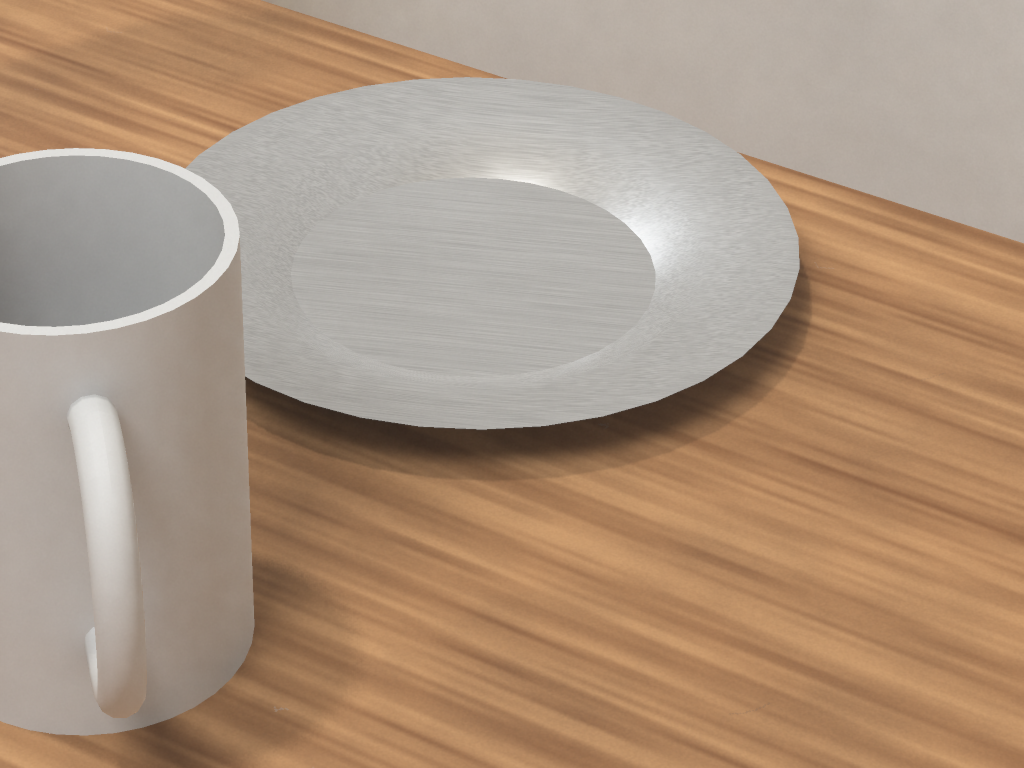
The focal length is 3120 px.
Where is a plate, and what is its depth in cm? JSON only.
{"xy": [495, 252], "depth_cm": 81.5}
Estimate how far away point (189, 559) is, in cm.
64.9
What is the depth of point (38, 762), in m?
0.656
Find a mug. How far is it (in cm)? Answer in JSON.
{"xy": [115, 434], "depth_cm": 60.2}
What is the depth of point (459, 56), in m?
1.038
